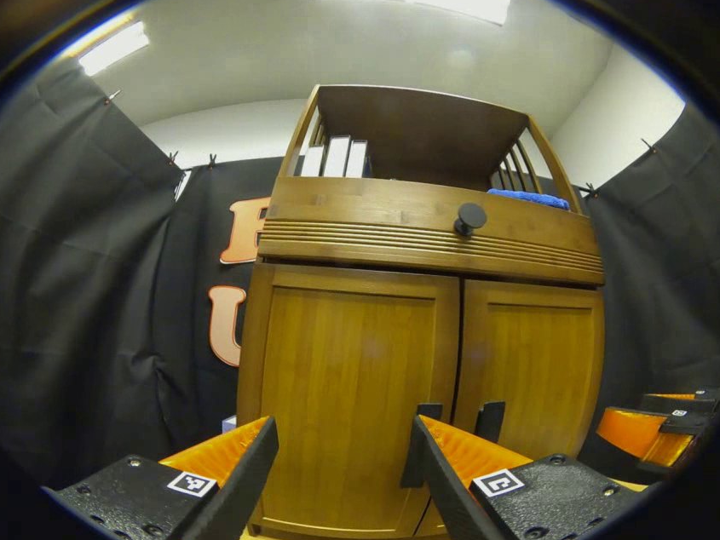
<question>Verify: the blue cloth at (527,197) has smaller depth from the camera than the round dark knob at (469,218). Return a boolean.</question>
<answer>false</answer>
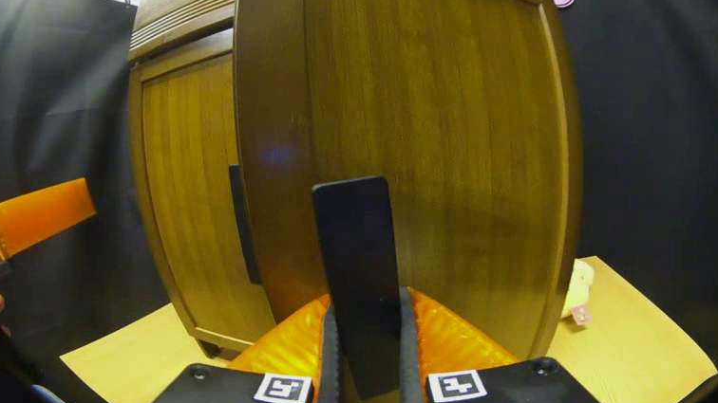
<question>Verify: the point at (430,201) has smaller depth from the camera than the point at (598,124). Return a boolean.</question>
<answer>true</answer>
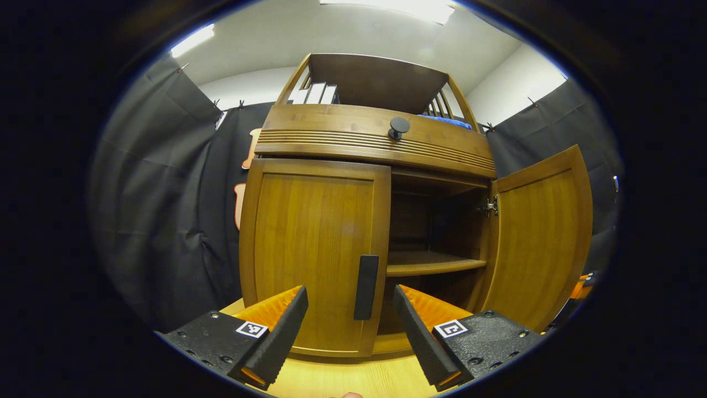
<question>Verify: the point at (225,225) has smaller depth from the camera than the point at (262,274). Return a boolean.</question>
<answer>false</answer>
